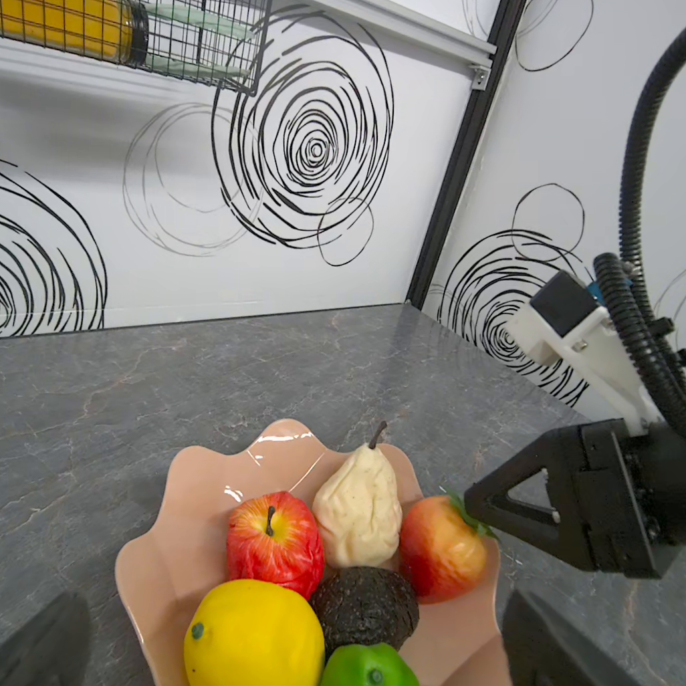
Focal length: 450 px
Rotate the picture 90 degrees clockwise. Does the dark avocado end up above or below the lemon?
Below
If the aim is to nudge the dark avocado so it ends up nearer the lemon, should the gripper contact the dark avocado on its left or right side from the camera's perspective?
Right
